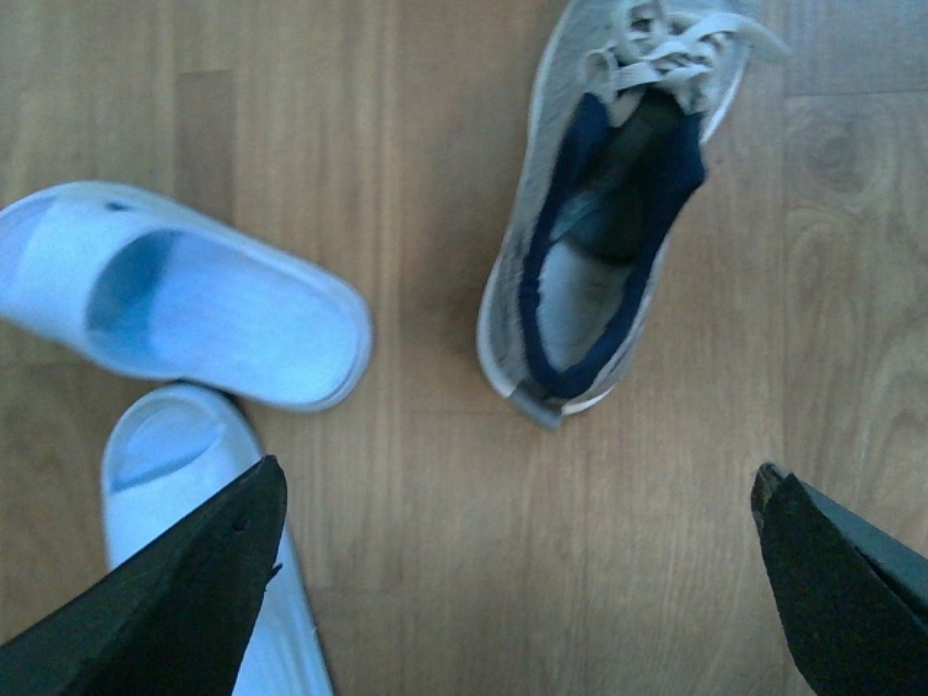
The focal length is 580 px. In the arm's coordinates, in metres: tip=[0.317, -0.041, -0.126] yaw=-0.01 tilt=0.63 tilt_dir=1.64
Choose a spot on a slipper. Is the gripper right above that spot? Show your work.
Slipper: at (181, 315)
Spot straight below the gripper: (496, 436)
Offset right in the picture ≈ -0.182 m
Offset up in the picture ≈ 0.066 m
Picture right, in the arm's axes = (cos(yaw), sin(yaw)) = (cos(-0.01), sin(-0.01)) = (1.000, -0.010)
Picture up, in the arm's axes = (-sin(yaw), cos(yaw)) = (0.010, 1.000)
Move = offset right × picture right + offset up × picture up = -0.182 × (1.000, -0.010) + 0.066 × (0.010, 1.000) = (-0.181, 0.068) m
New position = tip + move = (0.317, -0.041) + (-0.181, 0.068) = (0.136, 0.027) m
Distance to move = √((-0.181)² + 0.068²) = 0.193 m
Lined up (within 0.02 m)? 0.193 ≥ 0.02, so no
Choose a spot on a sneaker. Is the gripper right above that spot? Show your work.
Sneaker: at (640, 76)
Spot straight below the gripper: (496, 436)
Offset right in the picture ≈ 0.052 m
Offset up in the picture ≈ 0.143 m
Picture right, in the arm's axes = (cos(yaw), sin(yaw)) = (cos(-0.01), sin(-0.01)) = (1.000, -0.010)
Picture up, in the arm's axes = (-sin(yaw), cos(yaw)) = (0.010, 1.000)
Move = offset right × picture right + offset up × picture up = 0.052 × (1.000, -0.010) + 0.143 × (0.010, 1.000) = (0.053, 0.142) m
New position = tip + move = (0.317, -0.041) + (0.053, 0.142) = (0.370, 0.101) m
Distance to move = √(0.053² + 0.142²) = 0.152 m
Lined up (within 0.02 m)? 0.152 ≥ 0.02, so no
